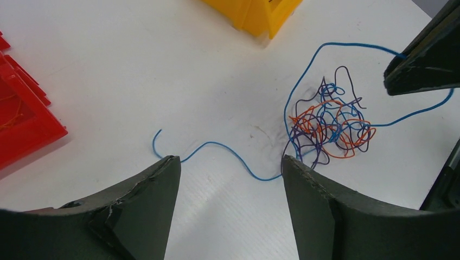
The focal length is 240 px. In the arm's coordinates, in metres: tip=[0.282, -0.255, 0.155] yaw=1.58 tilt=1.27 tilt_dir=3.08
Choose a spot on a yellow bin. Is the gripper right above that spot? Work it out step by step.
Yellow bin: at (257, 16)
Spot straight below the gripper: (205, 190)
Offset right in the image ≈ 0.056 m
Offset up in the image ≈ 0.235 m
Image right, in the arm's axes = (cos(yaw), sin(yaw)) = (cos(1.58), sin(1.58)) = (-0.009, 1.000)
Image up, in the arm's axes = (-sin(yaw), cos(yaw)) = (-1.000, -0.009)
Move = offset right * image right + offset up * image up = 0.056 * (-0.009, 1.000) + 0.235 * (-1.000, -0.009) = (-0.236, 0.054) m
Target = tip + move = (0.282, -0.255) + (-0.236, 0.054) = (0.046, -0.201) m
Length of the move = sqrt((-0.236)^2 + 0.054^2) = 0.242 m
Lined up (within 0.02 m)? 0.242 >= 0.02, so no
